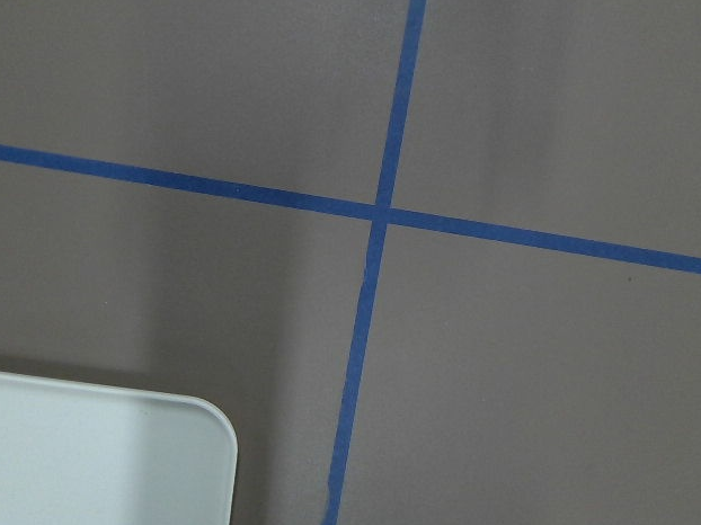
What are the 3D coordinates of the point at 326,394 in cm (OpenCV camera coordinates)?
(-1.6, 8.7, 34.2)

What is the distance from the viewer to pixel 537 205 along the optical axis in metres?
0.335

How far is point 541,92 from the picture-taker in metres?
0.330

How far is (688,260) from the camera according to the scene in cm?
33.8

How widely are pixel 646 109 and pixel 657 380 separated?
176 millimetres

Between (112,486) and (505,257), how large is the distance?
299mm

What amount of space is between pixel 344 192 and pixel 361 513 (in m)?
0.214

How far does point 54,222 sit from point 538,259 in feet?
1.026

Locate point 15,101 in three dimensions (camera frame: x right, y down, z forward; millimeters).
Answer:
(-213, -102, 329)

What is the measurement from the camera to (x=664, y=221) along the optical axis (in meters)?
0.336

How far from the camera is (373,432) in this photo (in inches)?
13.54

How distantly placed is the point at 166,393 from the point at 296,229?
0.448 ft

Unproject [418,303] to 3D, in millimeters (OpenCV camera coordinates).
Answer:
(44, 27, 338)

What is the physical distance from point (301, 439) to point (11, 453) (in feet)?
0.626

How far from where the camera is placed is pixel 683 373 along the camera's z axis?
34.2 cm

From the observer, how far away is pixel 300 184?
0.333 m

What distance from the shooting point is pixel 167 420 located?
33.9 centimetres

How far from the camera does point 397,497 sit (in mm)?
347
